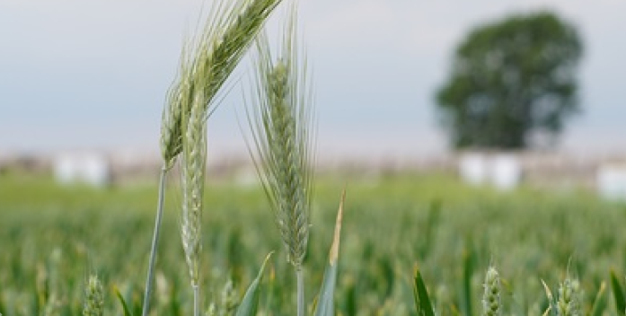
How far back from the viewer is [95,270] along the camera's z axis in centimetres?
119

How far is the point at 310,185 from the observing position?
1066 mm

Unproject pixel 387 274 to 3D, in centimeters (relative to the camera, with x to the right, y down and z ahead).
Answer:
(24, 38, 304)

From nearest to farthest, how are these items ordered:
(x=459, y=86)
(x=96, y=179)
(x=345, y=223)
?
(x=345, y=223)
(x=96, y=179)
(x=459, y=86)

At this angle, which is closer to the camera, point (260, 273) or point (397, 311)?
point (260, 273)

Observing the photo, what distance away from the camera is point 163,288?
204cm

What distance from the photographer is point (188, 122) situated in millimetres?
1027

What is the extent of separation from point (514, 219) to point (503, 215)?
56 cm

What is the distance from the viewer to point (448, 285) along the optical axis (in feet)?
9.90

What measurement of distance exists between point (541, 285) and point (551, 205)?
214 inches

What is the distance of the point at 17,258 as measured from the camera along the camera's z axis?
3.76 meters

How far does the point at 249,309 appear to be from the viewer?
1.14 metres

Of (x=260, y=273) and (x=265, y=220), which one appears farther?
(x=265, y=220)

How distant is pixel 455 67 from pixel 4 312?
51743 millimetres

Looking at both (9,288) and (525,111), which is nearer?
(9,288)

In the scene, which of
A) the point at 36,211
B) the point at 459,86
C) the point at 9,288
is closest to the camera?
the point at 9,288

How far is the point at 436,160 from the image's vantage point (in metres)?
30.1

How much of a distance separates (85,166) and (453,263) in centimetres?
2197

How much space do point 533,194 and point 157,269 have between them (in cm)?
1102

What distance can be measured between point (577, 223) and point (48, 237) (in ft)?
9.62

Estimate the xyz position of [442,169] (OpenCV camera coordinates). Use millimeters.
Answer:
(4135, 359, 29980)

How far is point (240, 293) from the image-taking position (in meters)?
2.35

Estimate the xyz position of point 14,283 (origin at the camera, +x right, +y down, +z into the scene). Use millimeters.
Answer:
(-1033, 434, 3239)
